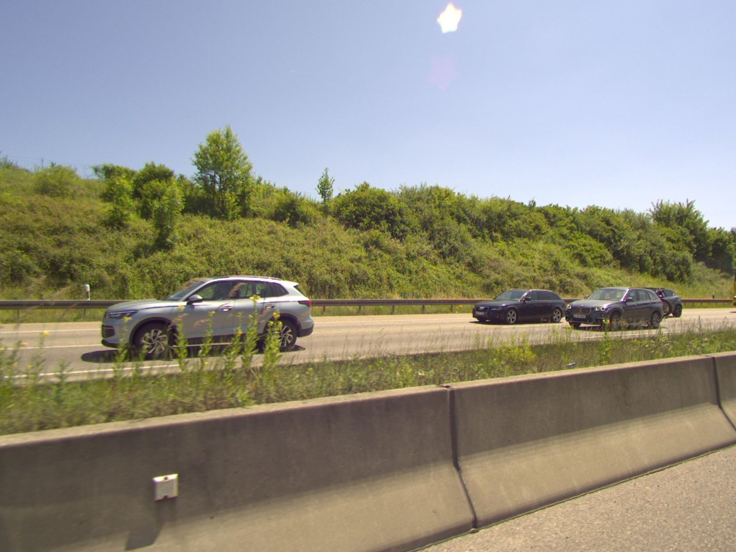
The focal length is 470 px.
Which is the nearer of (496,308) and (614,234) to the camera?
(496,308)

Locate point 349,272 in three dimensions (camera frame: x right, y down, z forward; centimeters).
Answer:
(-108, -17, 2754)

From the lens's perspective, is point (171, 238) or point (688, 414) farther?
point (171, 238)

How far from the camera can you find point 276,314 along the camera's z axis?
10.6 m

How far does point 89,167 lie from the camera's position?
3085 cm

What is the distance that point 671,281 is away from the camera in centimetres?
4780

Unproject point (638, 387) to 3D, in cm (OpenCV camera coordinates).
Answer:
(239, 95, 420)

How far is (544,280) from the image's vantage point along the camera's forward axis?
121 feet

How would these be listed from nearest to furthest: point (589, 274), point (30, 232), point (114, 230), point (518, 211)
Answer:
1. point (30, 232)
2. point (114, 230)
3. point (589, 274)
4. point (518, 211)

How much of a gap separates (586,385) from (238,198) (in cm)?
3028

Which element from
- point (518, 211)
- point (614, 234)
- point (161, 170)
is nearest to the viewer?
point (161, 170)

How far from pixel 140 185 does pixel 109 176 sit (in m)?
2.66

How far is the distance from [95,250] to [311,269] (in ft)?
34.7

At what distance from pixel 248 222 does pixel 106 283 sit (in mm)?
10515

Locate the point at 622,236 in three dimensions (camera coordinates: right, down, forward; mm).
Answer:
(25462, -3803, 47638)

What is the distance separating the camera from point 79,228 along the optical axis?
23.1 m

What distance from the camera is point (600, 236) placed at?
49.1 meters

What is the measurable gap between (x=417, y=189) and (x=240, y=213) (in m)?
15.3

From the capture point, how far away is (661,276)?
48305mm

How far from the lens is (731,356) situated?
5.16 m

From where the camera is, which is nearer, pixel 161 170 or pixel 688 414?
pixel 688 414

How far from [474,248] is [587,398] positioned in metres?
32.3

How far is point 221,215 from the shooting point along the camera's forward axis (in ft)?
102
